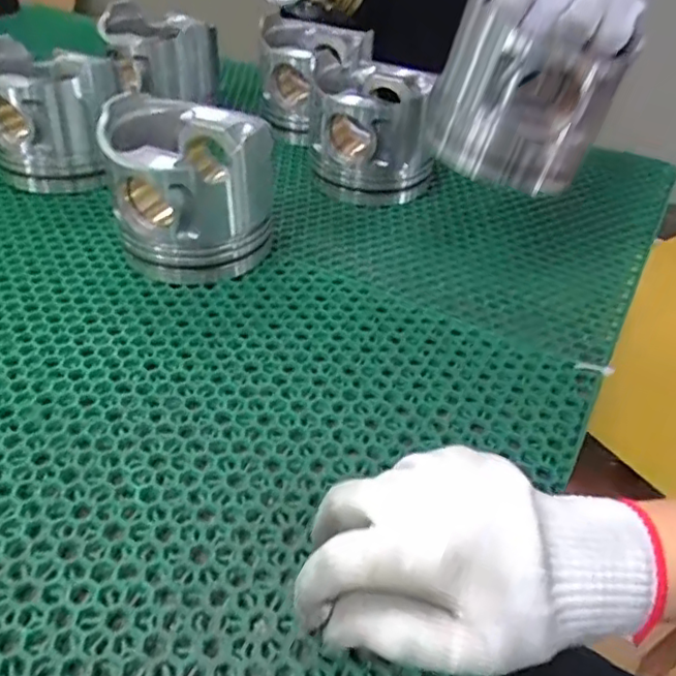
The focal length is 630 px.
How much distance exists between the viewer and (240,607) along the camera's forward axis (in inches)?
10.89

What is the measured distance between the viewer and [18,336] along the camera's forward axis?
0.40m

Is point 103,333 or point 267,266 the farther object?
point 267,266

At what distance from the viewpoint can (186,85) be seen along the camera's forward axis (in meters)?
0.63

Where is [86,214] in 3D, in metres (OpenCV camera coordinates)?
(-0.201, -0.099, 0.506)

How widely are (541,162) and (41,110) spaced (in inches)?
14.57

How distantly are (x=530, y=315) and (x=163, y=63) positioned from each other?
41.9 centimetres

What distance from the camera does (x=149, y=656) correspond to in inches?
10.21

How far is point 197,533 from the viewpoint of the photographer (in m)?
0.30

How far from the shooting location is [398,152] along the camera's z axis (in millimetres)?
531

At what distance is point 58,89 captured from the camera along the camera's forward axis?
1.655 ft

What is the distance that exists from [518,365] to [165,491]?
225 mm

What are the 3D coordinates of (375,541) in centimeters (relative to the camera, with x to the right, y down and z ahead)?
(1.4, 7.8, 24.1)

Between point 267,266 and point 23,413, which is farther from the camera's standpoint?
point 267,266

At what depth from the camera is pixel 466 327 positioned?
0.43 meters

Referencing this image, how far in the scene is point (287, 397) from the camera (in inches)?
14.50

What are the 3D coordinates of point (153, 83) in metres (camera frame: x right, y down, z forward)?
(-0.177, -0.244, 0.606)

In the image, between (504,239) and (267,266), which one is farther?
(504,239)

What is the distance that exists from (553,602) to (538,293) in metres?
0.28

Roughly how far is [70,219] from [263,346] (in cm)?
21.5

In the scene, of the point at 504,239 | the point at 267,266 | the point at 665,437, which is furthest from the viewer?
the point at 665,437

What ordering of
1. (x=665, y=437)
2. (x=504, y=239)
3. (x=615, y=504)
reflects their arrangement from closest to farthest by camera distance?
(x=615, y=504) → (x=504, y=239) → (x=665, y=437)

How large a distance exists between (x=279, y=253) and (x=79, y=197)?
18.3 cm
